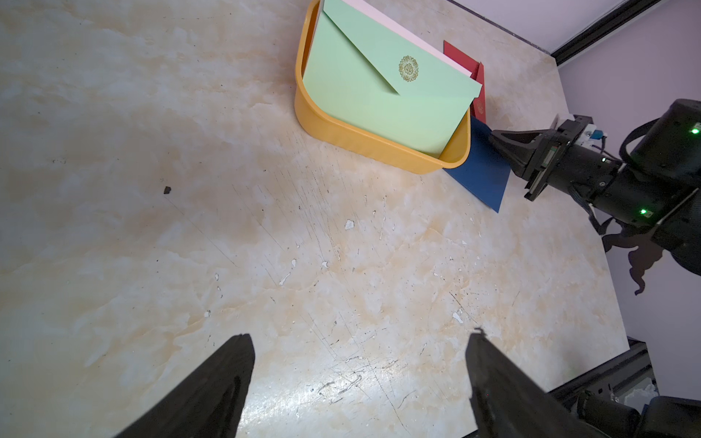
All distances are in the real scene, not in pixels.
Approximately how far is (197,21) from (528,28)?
2.538 ft

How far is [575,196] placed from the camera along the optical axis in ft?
1.031

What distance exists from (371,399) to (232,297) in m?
0.188

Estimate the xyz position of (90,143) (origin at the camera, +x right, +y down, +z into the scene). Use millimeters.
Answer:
(-229, -62, 219)

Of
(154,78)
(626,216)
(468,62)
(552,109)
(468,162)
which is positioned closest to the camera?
(154,78)

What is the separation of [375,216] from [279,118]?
16.6 centimetres

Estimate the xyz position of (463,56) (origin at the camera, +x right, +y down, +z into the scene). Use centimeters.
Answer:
(22.6, -30.6, 47.9)

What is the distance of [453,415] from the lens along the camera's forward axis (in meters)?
0.328

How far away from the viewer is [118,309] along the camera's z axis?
21.0 cm

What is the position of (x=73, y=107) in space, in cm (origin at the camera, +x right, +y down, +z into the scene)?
(-24.5, -9.2, 21.7)

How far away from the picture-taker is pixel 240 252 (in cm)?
25.4

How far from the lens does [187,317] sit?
228 millimetres

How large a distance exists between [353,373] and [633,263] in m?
0.759

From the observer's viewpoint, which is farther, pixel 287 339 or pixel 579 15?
pixel 579 15

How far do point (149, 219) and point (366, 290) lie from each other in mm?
234

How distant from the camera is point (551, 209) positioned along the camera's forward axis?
51.6cm

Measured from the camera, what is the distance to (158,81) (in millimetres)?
248

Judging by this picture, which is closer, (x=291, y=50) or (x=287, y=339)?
(x=287, y=339)

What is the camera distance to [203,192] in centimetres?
24.9

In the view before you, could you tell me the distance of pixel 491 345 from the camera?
85mm

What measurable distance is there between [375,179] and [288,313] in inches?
7.50

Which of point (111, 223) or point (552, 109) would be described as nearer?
point (111, 223)

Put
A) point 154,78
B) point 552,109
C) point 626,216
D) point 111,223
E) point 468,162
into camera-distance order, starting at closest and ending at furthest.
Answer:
point 111,223 < point 154,78 < point 626,216 < point 468,162 < point 552,109
